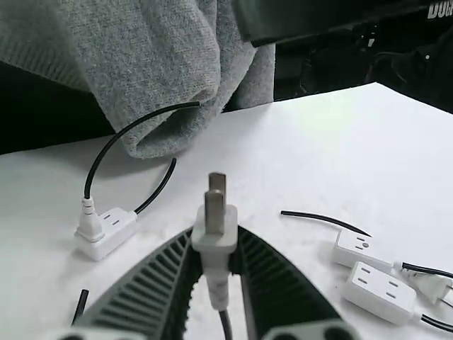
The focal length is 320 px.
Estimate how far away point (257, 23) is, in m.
0.09
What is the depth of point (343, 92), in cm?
65.0
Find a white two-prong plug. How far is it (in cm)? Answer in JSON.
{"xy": [214, 225], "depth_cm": 11.5}
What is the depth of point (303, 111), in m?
0.56
